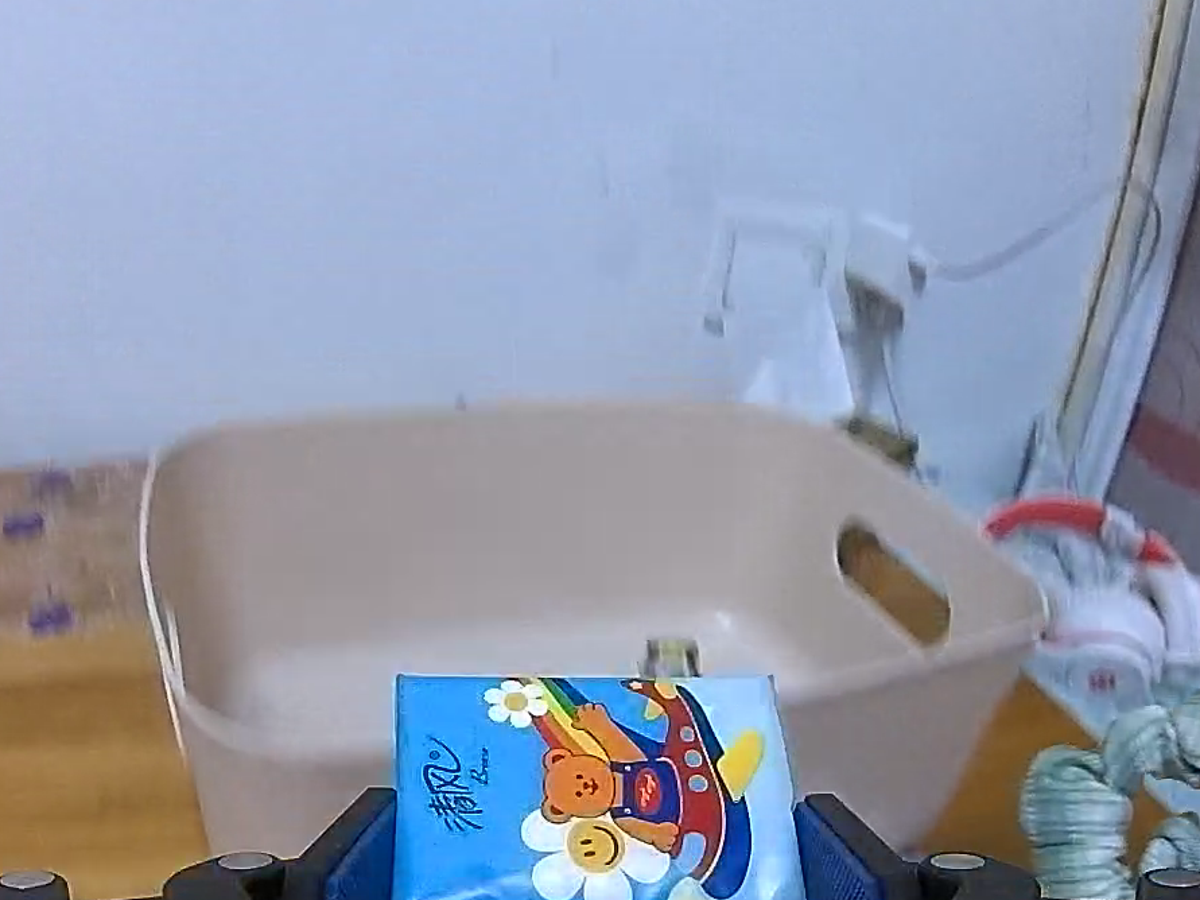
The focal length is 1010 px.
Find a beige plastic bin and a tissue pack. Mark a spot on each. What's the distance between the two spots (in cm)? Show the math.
Beige plastic bin: pixel (348, 551), depth ≈ 41.1 cm
Tissue pack: pixel (573, 819), depth ≈ 13.4 cm
Offset across the image ≈ 11.1 cm
Depth offset = 41.1 − 13.4 = 27.7 cm
Distance = √(offset across the image² + depth offset²) = √(11.1² + 27.7²) = 29.8 cm
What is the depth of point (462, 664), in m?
0.445
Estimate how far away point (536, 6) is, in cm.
54.1
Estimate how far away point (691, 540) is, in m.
0.481
